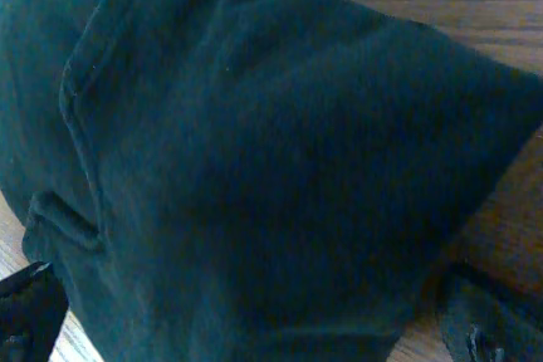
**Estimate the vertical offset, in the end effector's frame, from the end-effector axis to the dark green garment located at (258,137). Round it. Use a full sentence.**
The TCP, moving up or down in the tool frame to center on the dark green garment located at (258,137), needs to go 0.03 metres up.

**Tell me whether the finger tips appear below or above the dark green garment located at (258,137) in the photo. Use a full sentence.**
In the photo, the finger tips are below the dark green garment located at (258,137).

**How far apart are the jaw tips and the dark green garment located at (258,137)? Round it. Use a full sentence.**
The distance separating the dark green garment located at (258,137) from the fingertips is 0.03 metres.

